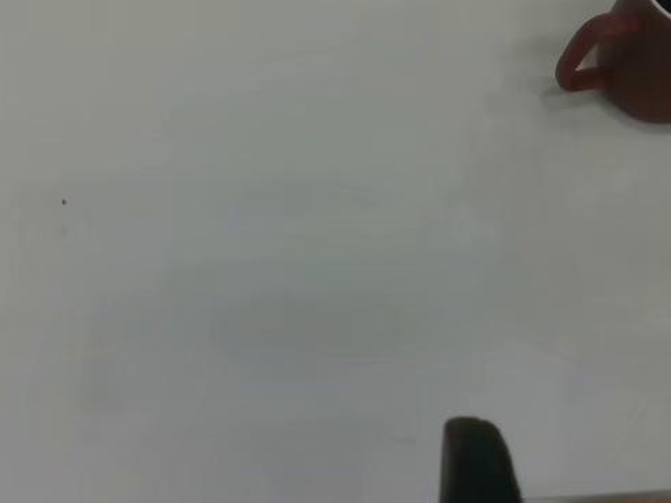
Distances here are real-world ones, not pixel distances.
### Work out how far the spot at 96,249 is from the spot at 112,65. Tell me briefly.
Straight line: 14.6cm.

### how far away is the spot at 22,145 from the camera in this shot
Tell me briefly.
The camera is 56.8cm from the spot at 22,145.

### Need to know the nearer one: the spot at 623,376 or the spot at 112,65. Tell me briefly.
The spot at 623,376 is closer.

### How far away from the viewer does the spot at 162,194 sit? Tell me briefly.
About 55.1cm from the camera.

### Does the gap between the lens and the spot at 17,350 exceed 100cm? Answer yes or no.
No

